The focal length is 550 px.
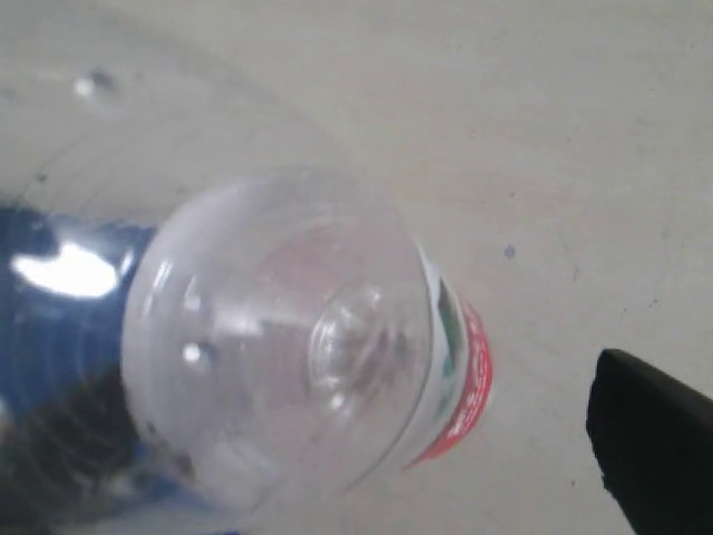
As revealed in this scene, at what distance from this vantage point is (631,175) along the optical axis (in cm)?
21.1

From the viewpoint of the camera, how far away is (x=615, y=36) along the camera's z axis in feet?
0.734

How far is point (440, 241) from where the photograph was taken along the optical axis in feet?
0.731

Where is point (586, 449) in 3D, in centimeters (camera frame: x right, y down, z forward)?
(8.2, 7.3, 19.6)

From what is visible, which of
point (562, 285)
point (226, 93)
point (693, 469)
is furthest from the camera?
point (226, 93)

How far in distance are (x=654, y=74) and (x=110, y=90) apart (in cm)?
24.7

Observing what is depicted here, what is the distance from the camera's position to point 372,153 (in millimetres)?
238

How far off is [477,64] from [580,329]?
0.383 feet

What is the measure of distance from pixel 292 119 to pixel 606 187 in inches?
5.32

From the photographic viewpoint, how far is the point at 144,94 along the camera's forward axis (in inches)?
10.73

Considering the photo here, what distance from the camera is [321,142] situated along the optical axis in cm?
24.4

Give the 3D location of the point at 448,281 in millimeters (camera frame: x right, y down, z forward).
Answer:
(37, 16, 219)

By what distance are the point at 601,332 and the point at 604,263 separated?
26 millimetres

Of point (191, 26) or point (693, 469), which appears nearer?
point (693, 469)

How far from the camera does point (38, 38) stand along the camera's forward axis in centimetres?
29.7

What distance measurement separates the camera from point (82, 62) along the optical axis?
0.939 feet

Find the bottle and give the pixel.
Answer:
(289, 334)

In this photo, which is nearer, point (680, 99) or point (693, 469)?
point (693, 469)
